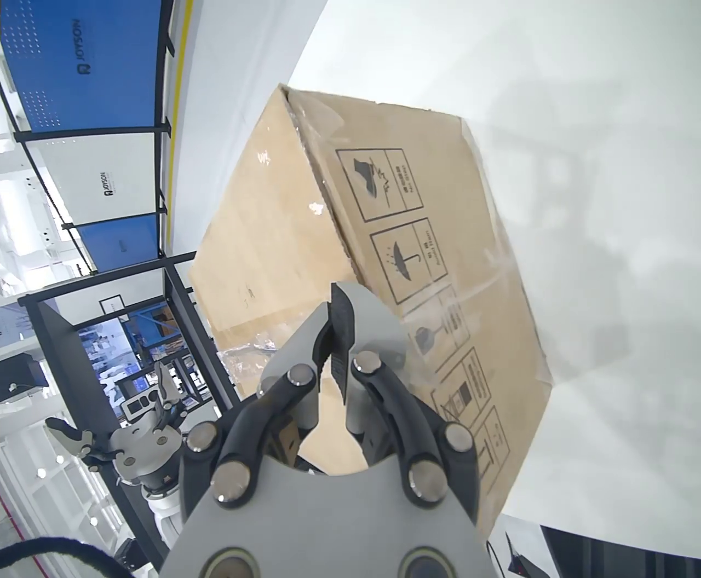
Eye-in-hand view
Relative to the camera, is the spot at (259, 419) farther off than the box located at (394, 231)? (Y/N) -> N.
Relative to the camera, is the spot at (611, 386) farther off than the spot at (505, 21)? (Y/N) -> Y.
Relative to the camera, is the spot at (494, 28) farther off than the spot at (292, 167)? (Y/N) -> Y.
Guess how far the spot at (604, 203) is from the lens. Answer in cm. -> Around 15.8 centimeters.
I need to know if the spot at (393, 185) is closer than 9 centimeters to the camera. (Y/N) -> N.
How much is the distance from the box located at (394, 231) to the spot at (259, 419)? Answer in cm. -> Around 10.1 centimeters.
